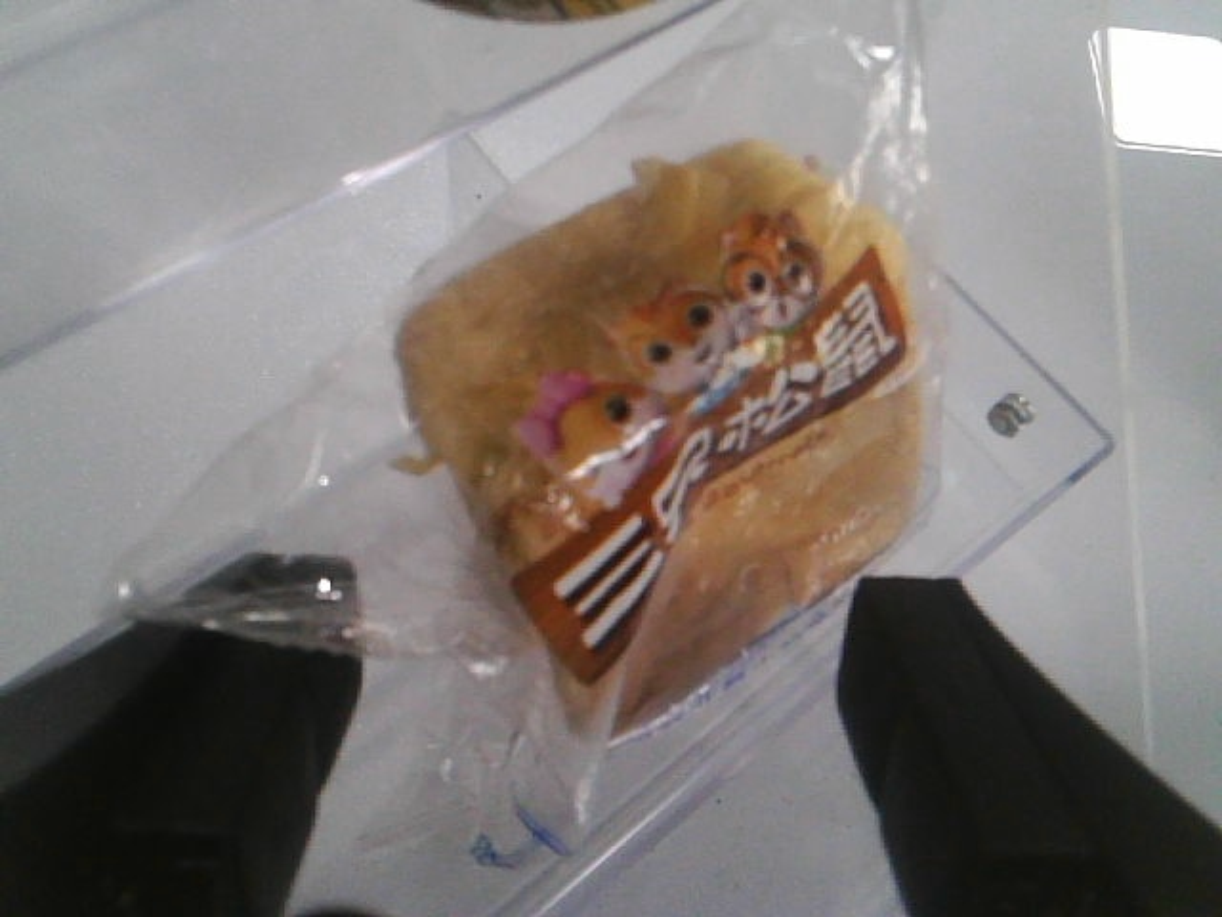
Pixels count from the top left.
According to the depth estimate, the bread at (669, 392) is 123 mm from the camera.
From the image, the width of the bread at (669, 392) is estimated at 74 mm.
